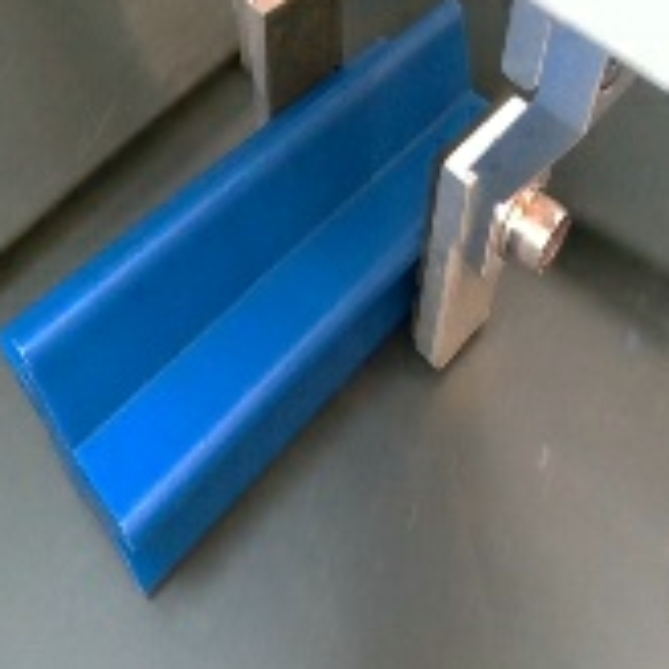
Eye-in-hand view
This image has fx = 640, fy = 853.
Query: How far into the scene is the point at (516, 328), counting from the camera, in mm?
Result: 146mm
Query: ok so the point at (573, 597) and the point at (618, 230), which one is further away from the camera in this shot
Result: the point at (618, 230)
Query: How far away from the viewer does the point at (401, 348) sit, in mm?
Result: 144mm
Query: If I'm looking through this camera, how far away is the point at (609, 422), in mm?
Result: 133mm
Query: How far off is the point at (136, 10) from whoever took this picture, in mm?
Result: 172mm
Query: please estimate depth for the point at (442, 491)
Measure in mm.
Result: 125mm
